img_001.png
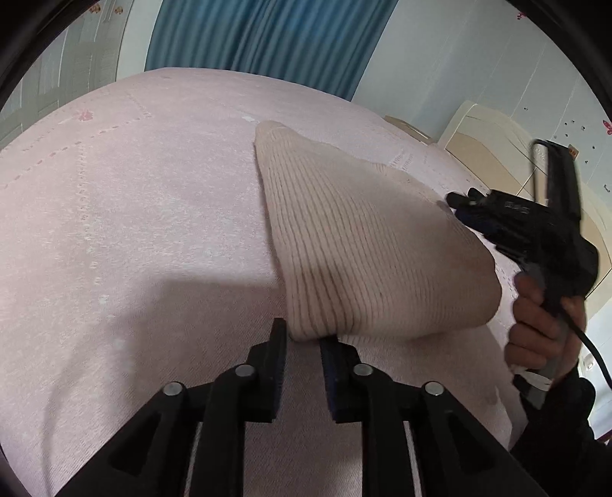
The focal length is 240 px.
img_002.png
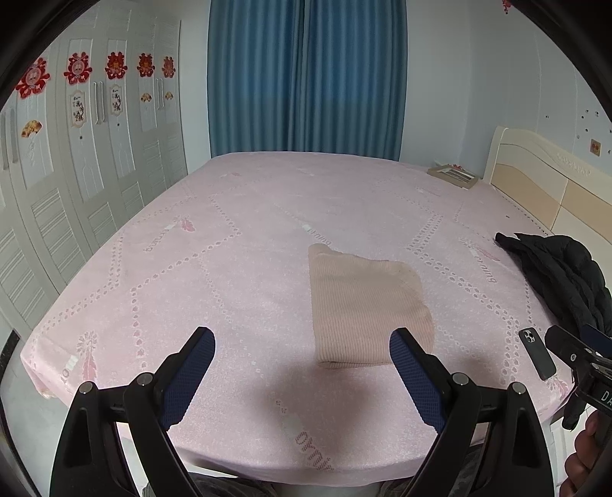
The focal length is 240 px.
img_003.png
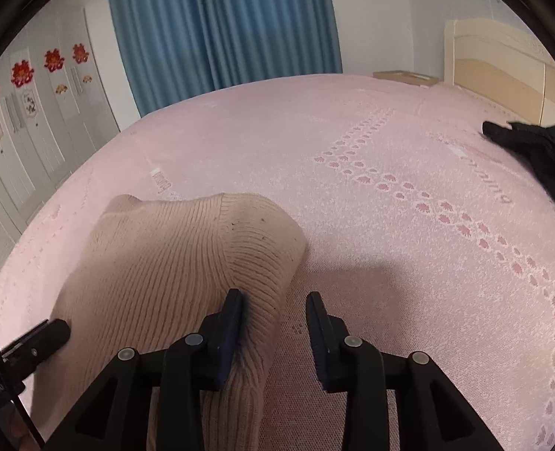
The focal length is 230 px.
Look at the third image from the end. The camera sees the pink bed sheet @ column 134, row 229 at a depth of 14.8 cm.
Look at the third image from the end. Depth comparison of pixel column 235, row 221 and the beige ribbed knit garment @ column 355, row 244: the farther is pixel column 235, row 221.
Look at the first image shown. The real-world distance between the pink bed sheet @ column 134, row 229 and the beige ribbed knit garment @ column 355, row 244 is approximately 16.7 cm.
